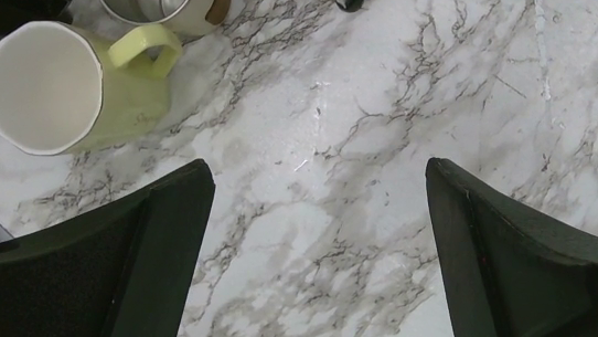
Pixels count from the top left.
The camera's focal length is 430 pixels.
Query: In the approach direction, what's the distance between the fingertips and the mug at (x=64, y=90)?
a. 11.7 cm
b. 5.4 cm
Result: a
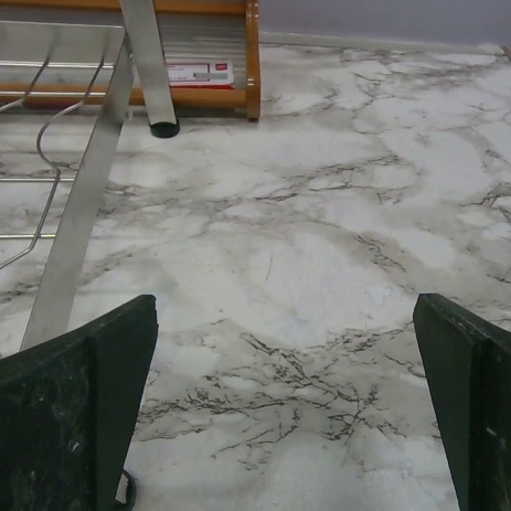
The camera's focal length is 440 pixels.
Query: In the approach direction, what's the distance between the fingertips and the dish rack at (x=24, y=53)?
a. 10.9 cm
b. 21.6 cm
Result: b
